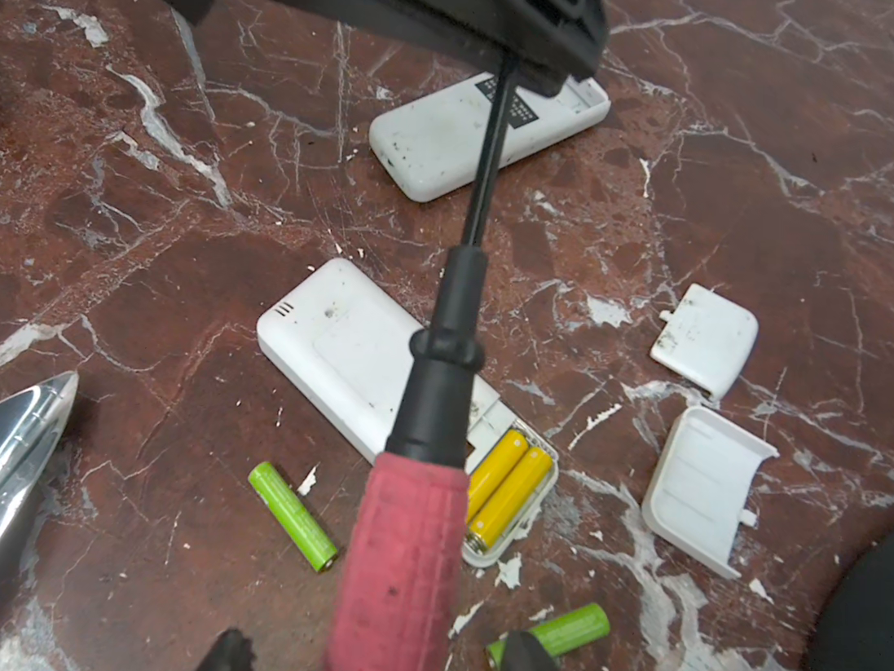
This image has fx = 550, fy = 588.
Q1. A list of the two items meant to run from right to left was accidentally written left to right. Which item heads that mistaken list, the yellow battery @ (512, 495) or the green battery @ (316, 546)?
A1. the green battery

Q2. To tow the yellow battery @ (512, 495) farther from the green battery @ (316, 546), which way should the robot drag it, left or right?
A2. right

